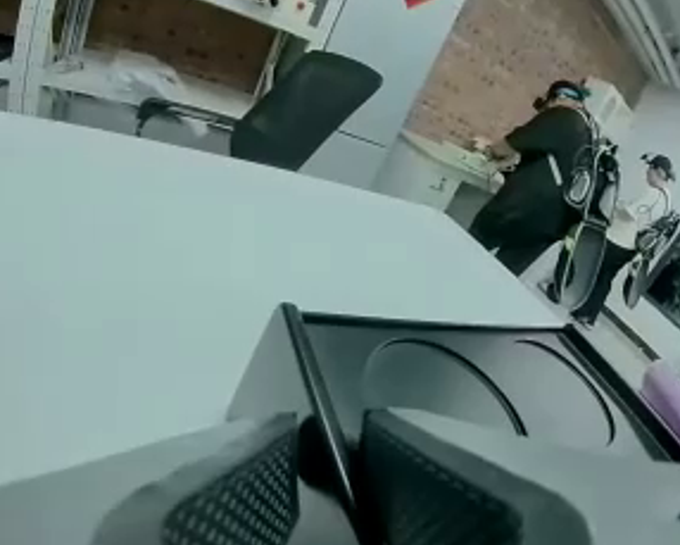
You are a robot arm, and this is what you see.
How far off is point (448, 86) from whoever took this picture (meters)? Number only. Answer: 2.44
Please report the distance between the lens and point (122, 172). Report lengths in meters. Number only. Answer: 0.33
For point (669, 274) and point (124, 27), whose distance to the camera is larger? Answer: point (669, 274)
